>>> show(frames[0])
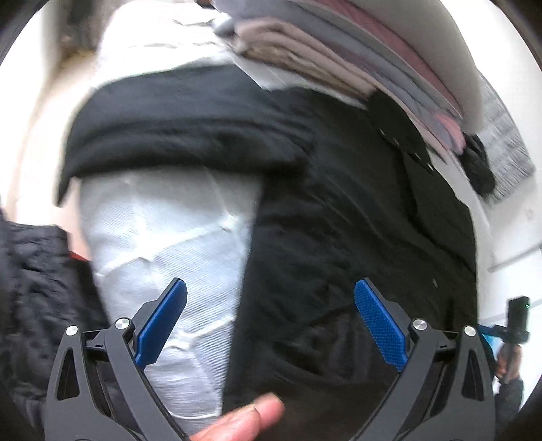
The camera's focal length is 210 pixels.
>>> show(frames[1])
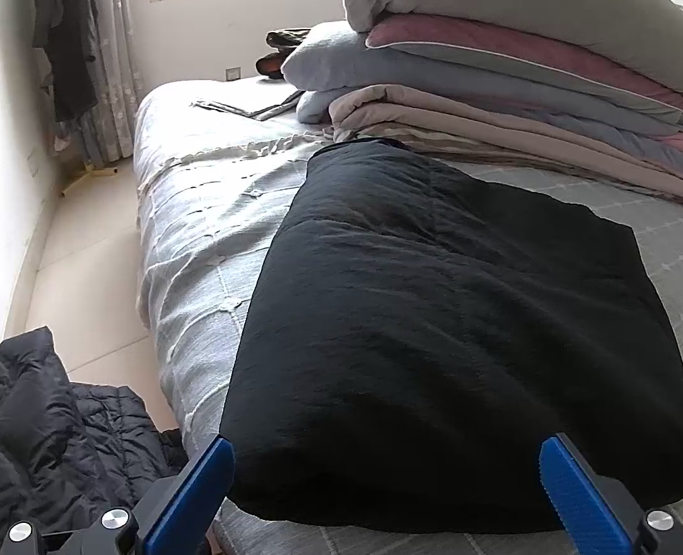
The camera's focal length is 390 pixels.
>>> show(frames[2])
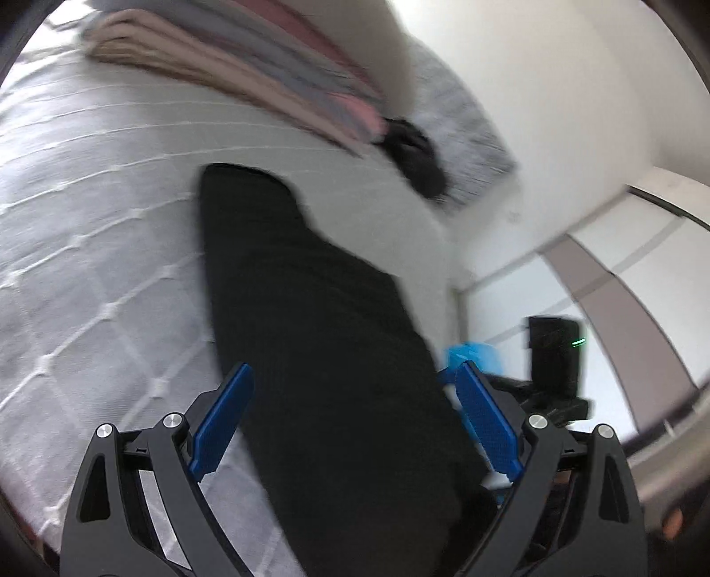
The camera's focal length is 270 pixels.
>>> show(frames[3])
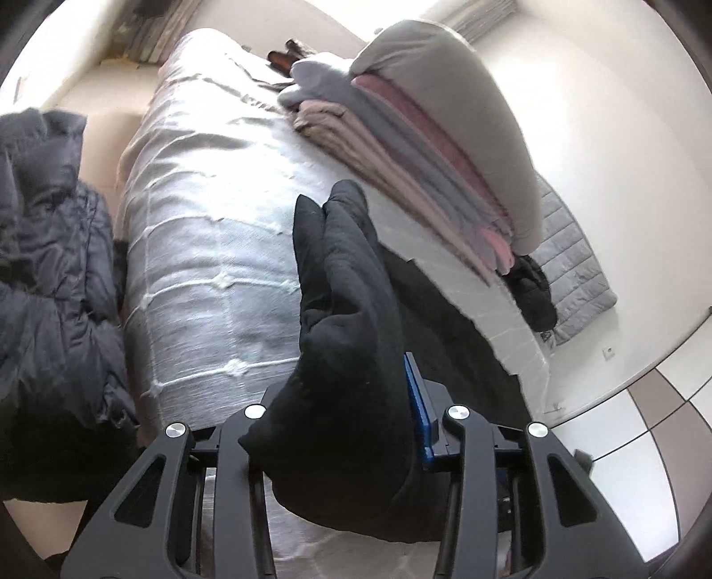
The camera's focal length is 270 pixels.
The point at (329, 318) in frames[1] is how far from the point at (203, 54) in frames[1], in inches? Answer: Approx. 92.6 inches.
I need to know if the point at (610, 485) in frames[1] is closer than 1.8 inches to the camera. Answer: No.
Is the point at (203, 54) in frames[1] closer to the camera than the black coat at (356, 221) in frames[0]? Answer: No.
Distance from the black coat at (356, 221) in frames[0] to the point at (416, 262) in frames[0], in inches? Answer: Approx. 5.9 inches.
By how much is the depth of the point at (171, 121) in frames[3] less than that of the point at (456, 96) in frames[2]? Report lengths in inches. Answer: 43.9 inches.
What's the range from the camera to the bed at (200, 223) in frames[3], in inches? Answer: Approx. 8.9 inches.
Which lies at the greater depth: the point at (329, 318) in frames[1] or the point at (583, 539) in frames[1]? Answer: The point at (329, 318) in frames[1].
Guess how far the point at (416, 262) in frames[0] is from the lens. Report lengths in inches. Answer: Approx. 10.8 inches.
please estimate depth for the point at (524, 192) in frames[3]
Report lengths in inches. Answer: Approx. 28.5 inches.
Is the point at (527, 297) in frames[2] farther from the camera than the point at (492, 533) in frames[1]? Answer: Yes.
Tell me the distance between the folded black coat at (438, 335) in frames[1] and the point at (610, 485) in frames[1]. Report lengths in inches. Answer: Approx. 4.2 inches.
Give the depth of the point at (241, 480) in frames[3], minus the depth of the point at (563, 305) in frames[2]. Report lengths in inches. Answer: -50.5 inches.
